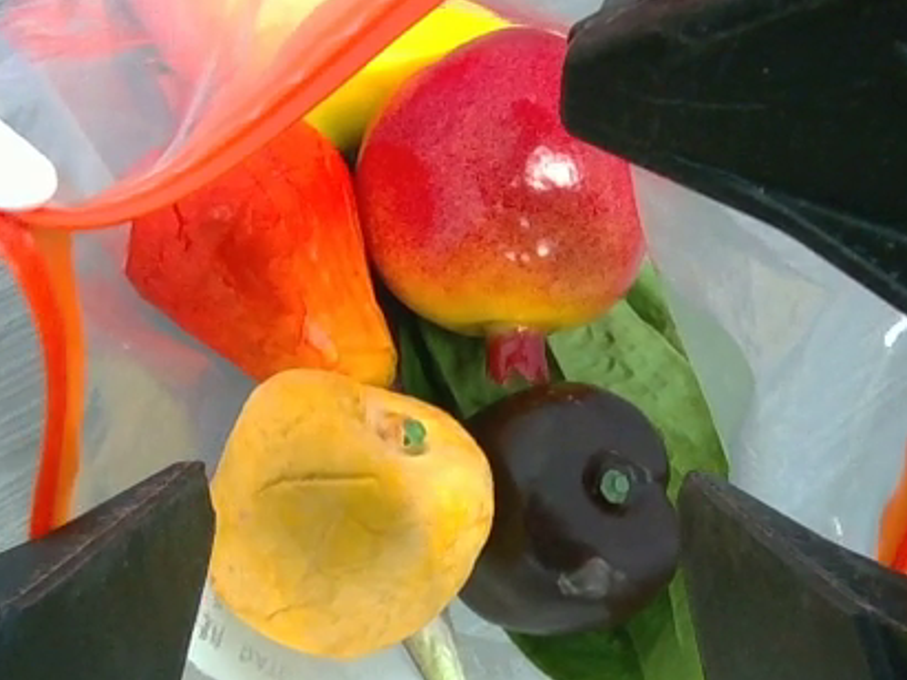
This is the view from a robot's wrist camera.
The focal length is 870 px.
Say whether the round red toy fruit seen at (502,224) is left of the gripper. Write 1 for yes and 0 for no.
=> 0
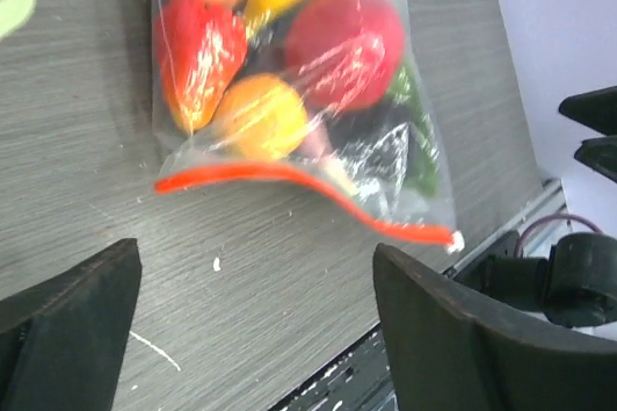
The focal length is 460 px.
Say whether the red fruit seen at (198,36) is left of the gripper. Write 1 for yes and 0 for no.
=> 1
